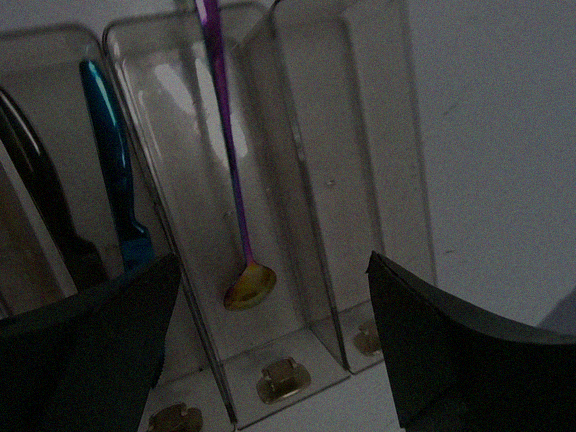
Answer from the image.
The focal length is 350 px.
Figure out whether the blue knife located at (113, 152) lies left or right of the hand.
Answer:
left
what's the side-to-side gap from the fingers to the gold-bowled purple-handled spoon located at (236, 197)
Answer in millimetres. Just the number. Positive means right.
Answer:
-29
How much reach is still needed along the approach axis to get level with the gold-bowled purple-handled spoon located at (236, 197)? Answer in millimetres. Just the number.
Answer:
82
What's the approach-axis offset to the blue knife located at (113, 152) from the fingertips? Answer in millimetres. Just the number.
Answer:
84
